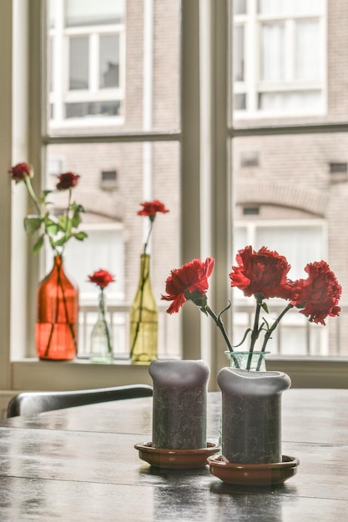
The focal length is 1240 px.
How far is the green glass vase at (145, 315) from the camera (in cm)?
339.3
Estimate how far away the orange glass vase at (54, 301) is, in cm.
345.5
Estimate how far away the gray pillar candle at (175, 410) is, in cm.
173.4
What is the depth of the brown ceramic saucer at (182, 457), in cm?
173.1
